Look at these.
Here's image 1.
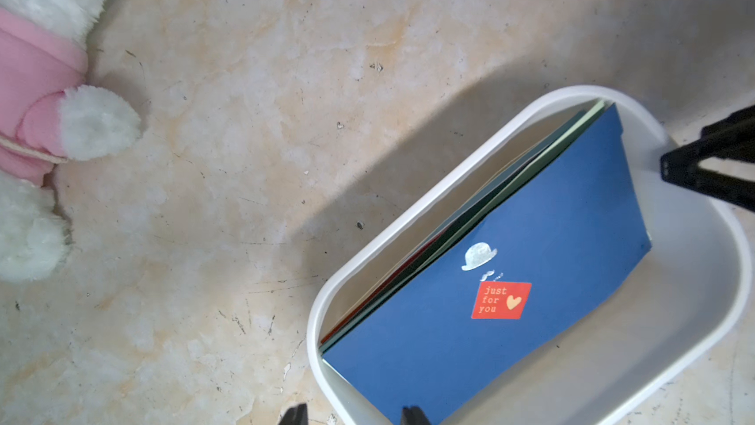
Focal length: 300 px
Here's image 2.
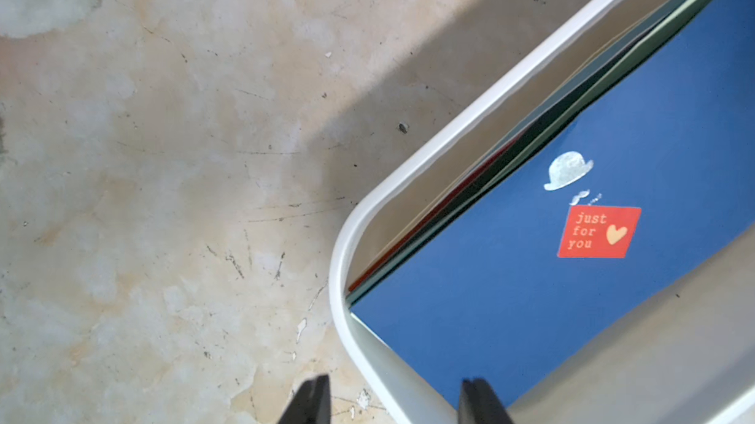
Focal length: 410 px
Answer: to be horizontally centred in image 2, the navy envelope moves left.
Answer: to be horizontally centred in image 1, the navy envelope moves left.
